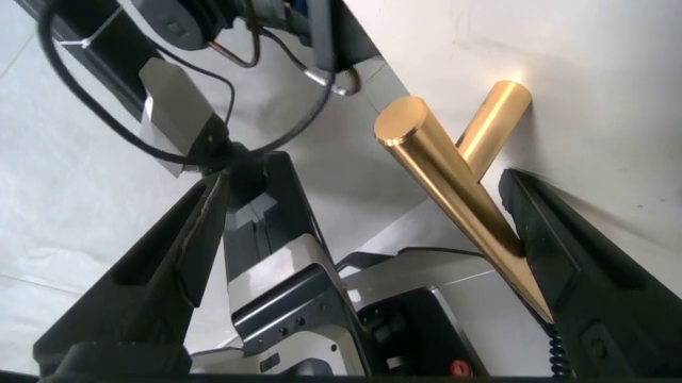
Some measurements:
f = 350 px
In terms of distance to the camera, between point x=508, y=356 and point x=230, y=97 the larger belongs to point x=230, y=97.
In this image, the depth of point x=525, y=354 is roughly 47.0 centimetres.
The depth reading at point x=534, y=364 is 46.3 centimetres.
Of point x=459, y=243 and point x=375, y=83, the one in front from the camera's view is point x=375, y=83.
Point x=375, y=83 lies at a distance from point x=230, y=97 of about 27.2 centimetres.
